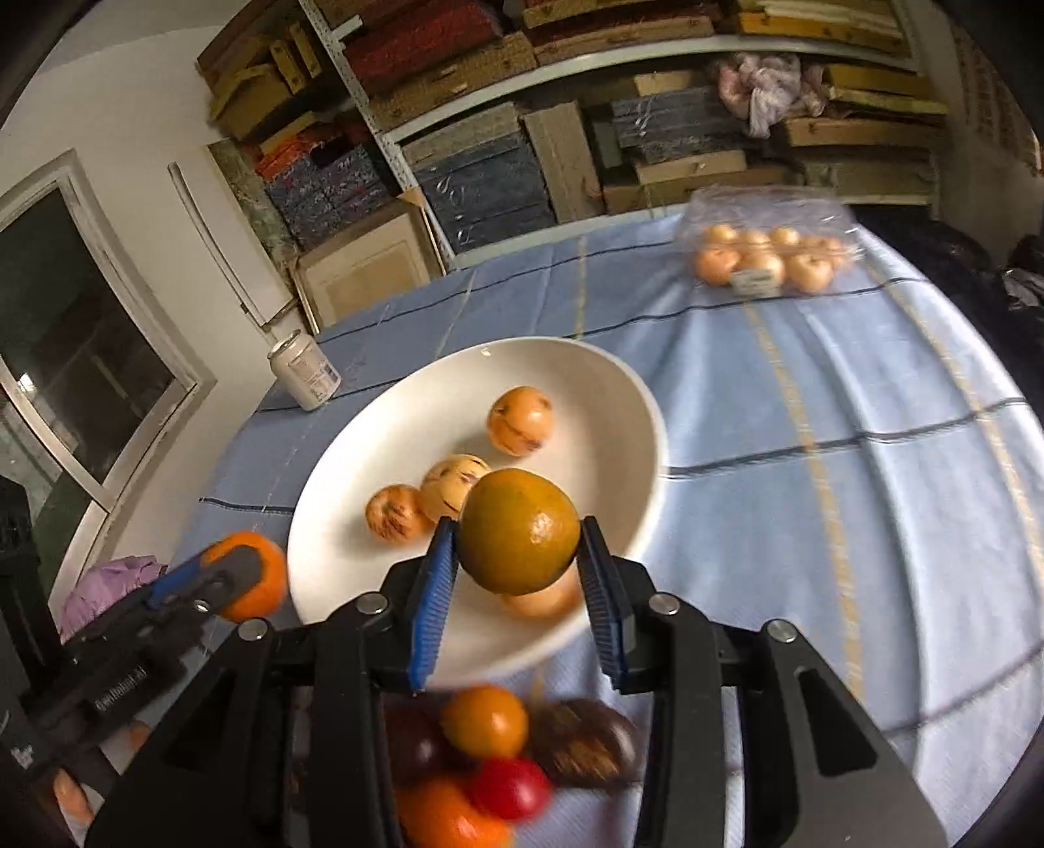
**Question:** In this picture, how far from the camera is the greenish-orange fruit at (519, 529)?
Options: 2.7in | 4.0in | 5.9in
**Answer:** 4.0in

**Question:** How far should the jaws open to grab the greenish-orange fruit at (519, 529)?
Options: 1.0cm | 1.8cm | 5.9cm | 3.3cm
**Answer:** 3.3cm

